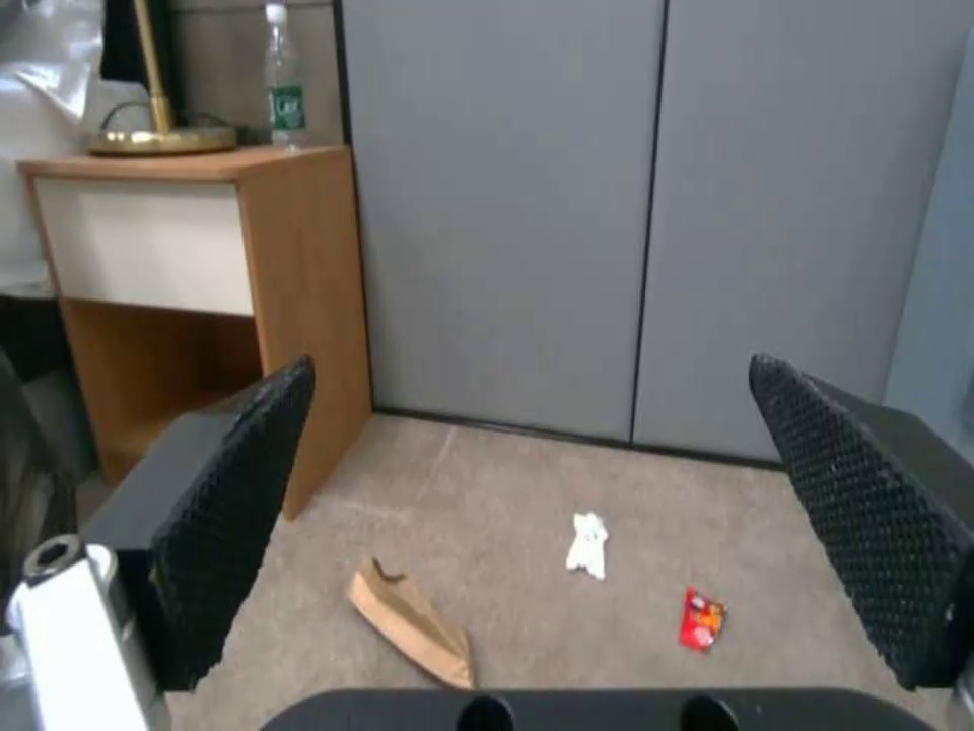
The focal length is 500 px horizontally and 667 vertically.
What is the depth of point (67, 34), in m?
0.792
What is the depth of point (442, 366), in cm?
104.8
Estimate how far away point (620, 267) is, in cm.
88.4
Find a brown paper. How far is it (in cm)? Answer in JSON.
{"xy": [416, 623], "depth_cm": 61.5}
